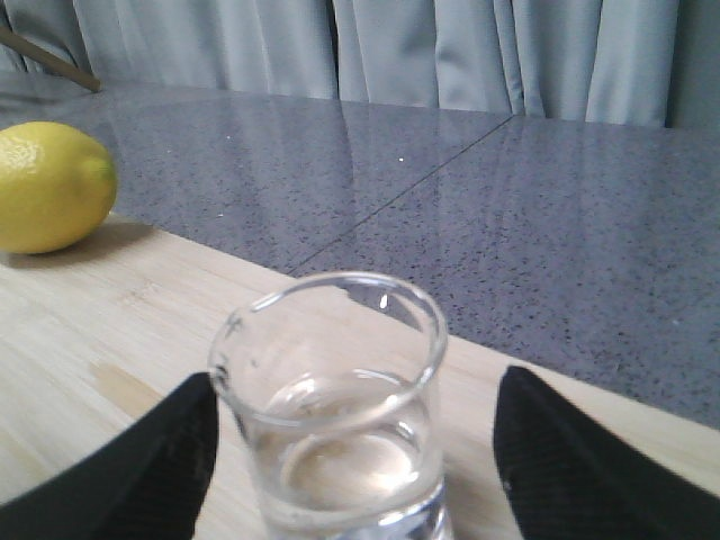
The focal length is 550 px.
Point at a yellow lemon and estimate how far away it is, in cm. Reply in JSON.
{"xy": [59, 180], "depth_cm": 26.2}
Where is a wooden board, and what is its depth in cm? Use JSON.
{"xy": [110, 317], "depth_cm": 23.6}
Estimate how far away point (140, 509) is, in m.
0.075
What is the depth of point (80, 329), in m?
0.231
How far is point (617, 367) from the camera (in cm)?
20.6
